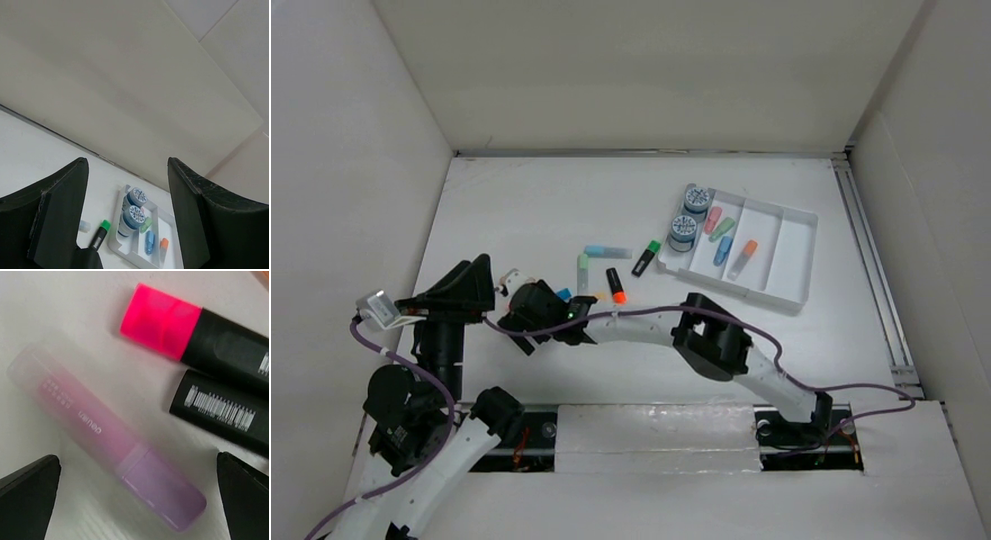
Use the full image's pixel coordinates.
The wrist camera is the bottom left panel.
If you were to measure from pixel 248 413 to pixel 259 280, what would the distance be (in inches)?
2.63

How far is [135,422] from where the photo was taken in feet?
0.493

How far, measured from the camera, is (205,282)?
0.479 feet

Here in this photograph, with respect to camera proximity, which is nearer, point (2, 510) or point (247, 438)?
point (2, 510)

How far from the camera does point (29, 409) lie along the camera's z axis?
15.6cm

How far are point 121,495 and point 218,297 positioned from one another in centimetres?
11.2

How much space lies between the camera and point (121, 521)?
0.152 metres

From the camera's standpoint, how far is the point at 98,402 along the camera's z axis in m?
0.151

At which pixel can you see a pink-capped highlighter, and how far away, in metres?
(227,350), 0.130 metres

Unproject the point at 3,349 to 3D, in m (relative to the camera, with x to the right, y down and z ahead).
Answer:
(-0.068, -0.029, 0.157)

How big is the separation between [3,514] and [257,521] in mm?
82

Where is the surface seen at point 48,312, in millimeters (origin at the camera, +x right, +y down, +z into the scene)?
(-44, -48, 154)

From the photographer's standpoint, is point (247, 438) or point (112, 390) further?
point (112, 390)

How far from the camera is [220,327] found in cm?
13.0

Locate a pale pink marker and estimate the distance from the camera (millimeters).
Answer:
(106, 438), 147 millimeters

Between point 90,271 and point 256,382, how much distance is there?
98 millimetres

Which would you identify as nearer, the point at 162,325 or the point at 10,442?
the point at 162,325

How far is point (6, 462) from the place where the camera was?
6.19 inches

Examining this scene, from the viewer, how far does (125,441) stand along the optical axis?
0.477 ft
